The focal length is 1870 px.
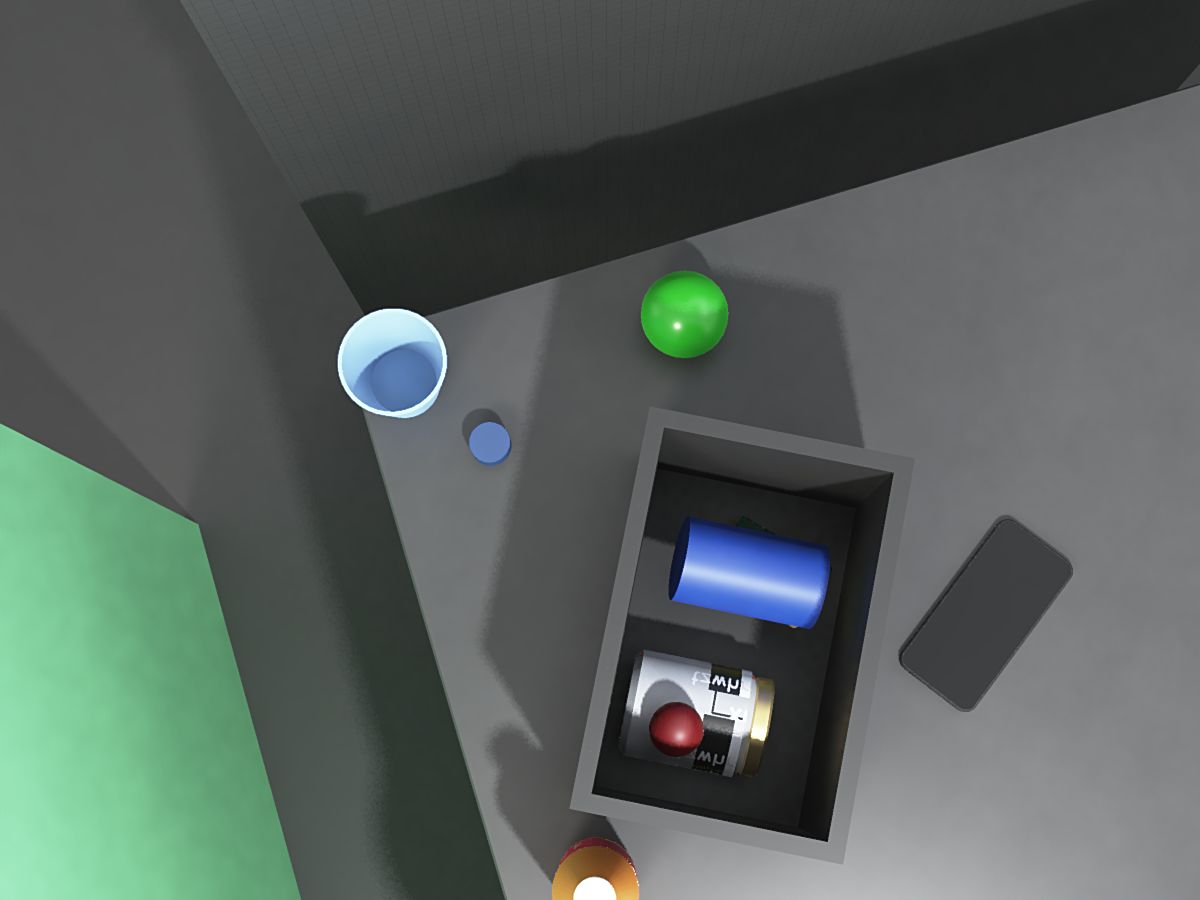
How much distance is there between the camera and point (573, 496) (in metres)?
1.599

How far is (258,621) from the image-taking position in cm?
233.4

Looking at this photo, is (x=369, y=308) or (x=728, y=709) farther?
(x=369, y=308)

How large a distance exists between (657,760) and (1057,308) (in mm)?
525

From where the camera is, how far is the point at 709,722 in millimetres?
1480

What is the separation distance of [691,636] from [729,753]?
0.128 m

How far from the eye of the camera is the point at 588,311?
162.3cm

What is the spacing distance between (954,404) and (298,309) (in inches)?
41.61

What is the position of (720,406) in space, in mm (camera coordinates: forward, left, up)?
(1610, -104, 38)

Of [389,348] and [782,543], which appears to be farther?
[389,348]

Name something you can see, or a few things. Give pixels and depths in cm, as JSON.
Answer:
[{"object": "mug", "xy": [749, 572], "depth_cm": 145.2}, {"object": "ball", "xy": [684, 314], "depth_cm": 154.7}]

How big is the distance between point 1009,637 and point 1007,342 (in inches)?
10.06

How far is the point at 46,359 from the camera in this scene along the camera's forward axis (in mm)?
2386

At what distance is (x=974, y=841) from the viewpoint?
5.095ft

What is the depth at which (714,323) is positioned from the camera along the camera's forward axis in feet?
5.110

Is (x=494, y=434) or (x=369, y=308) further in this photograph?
(x=369, y=308)

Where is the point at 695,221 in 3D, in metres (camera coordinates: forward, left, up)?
(2.231, -0.114, 0.273)

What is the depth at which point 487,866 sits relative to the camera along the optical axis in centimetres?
228.7
